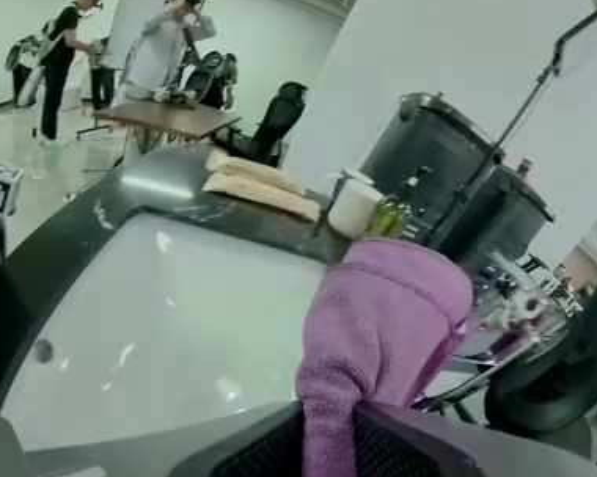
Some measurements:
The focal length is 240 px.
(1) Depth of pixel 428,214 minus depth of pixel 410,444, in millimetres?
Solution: 1092 mm, approximately.
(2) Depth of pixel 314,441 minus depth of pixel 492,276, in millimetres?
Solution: -1407 mm, approximately.
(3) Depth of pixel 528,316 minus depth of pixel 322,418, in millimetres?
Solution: 38 mm, approximately.
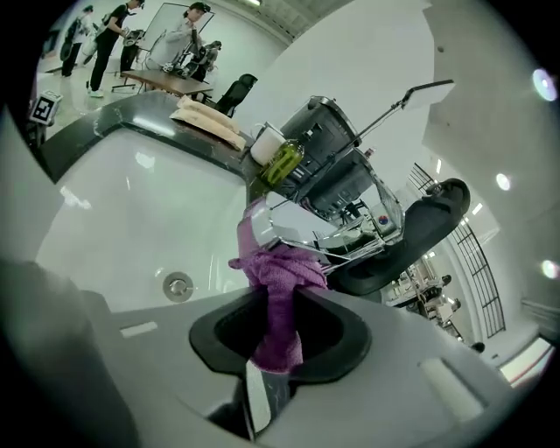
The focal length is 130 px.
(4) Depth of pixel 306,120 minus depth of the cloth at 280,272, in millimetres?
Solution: 804 mm, approximately.
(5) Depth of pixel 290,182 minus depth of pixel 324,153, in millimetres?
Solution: 182 mm, approximately.
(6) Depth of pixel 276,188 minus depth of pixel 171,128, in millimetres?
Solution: 158 mm, approximately.
